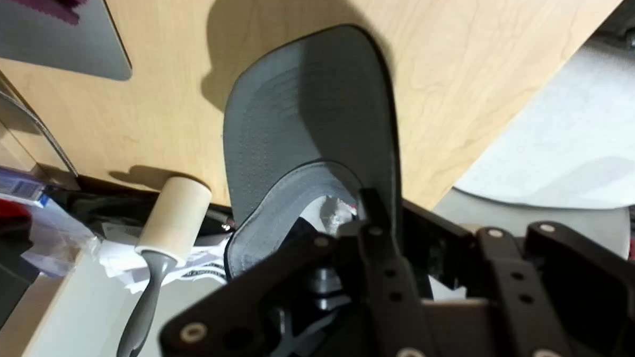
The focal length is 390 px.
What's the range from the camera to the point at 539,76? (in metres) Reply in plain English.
The z-distance from the camera to the point at 539,76 is 0.285 metres.
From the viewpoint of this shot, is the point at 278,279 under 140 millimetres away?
yep
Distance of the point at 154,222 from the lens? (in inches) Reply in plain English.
Looking through the camera, the point at 154,222 is about 19.6 inches away.
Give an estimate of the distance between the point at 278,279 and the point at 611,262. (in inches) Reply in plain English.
Straight-line distance, the point at 278,279 to the point at 611,262: 3.7 inches.
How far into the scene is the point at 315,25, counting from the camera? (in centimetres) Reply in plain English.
From the viewpoint of this photo, the point at 315,25 is 28.8 centimetres away.
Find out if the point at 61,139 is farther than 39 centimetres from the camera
yep
